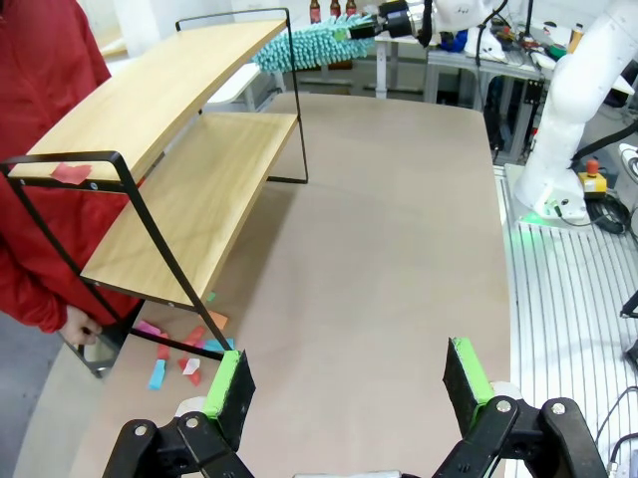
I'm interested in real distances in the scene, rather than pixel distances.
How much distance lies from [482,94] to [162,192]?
186.4 cm

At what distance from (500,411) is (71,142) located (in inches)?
15.56

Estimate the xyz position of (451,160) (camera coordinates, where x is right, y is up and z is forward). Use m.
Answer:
(0.284, 0.191, 0.768)

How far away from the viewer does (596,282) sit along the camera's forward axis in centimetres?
68.8

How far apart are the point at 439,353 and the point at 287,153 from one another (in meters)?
0.550

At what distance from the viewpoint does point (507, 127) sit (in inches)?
84.25

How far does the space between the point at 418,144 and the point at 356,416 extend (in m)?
0.619

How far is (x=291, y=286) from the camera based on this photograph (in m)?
0.579

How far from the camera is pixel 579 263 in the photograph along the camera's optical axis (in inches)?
28.68

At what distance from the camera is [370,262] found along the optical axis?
60.1 centimetres

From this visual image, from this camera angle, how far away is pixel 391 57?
2791 mm

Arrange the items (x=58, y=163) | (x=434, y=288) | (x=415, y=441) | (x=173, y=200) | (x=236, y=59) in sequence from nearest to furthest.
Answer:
(x=58, y=163), (x=236, y=59), (x=415, y=441), (x=173, y=200), (x=434, y=288)

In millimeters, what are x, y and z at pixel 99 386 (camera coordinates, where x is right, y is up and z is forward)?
(-1004, -629, 1305)

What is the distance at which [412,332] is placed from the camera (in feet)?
1.680

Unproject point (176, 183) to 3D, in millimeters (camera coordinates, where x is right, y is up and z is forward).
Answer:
(-225, 94, 516)

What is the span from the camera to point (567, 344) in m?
0.605

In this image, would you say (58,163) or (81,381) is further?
(81,381)

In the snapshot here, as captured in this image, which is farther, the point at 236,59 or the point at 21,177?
the point at 236,59

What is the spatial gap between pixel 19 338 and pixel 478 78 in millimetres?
2907

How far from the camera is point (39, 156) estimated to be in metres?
0.272

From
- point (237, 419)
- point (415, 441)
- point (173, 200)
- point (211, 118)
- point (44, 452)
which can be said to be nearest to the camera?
point (237, 419)

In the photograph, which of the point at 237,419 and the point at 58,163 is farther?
the point at 58,163

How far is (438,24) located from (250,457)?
36.44 inches
